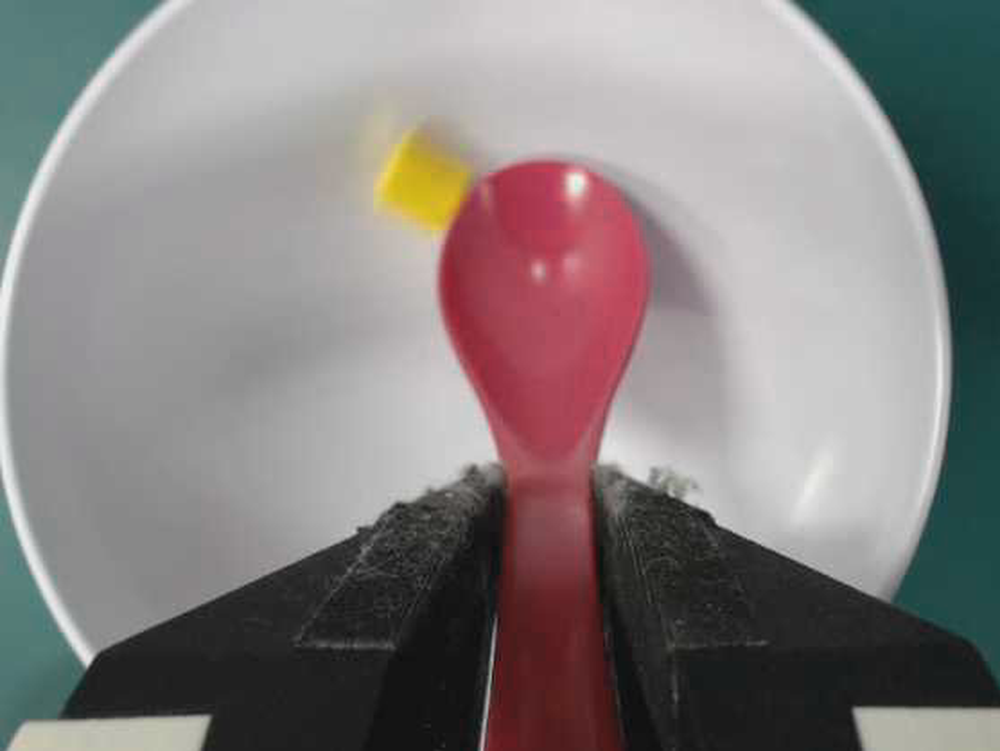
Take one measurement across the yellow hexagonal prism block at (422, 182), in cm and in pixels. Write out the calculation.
Actual span ≈ 1.7 cm
Opposite edges: (403, 218), (442, 145)
Span in the image = √((442 − 403)² + (218 − 145)²) = 83 px
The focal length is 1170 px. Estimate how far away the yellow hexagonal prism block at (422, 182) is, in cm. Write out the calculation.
Distance from the camera = focal length × actual span / span in the image = 1170 × 1.7 / 83 = 24.0 cm
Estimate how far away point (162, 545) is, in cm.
21.1
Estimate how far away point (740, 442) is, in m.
0.227
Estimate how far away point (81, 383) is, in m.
0.205
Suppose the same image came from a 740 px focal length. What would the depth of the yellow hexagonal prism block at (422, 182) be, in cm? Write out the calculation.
Distance from the camera = focal length × actual span / span in the image = 740 × 1.7 / 83 = 15.2 cm
